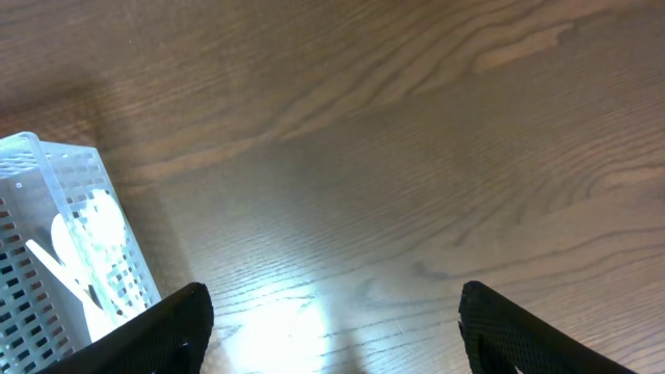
distance camera pixel (x=80, y=198)
(Unit: centimeters) Tell me briefly.
Depth: 29.9cm.

i need the depth for pixel (x=337, y=90)
(Unit: centimeters) Tell me briefly.
Estimated at 36.1cm.

Determine the distance from pixel (x=275, y=97) to pixel (x=232, y=174). (Unit: centimeters) Tell me briefly.
roughly 9.5cm

Between pixel (x=80, y=198) and pixel (x=337, y=90), what's the distance, in centimeters? Tell me briefly.
About 26.5cm apart.

How far off is pixel (x=275, y=97) from whoever took this picture, in centimeters? Tell me briefly.
35.9cm, roughly.

What's the z-distance of pixel (x=346, y=115) from the camera, in centimeters? Answer in a sentence.
It's roughly 36.5cm from the lens.

i need the depth for pixel (x=211, y=177)
(Unit: centimeters) Tell me briefly.
Close to 36.5cm.

What distance separates pixel (x=243, y=142) from the camera, in centimeters? Tell me briefly.
Estimated at 36.2cm.

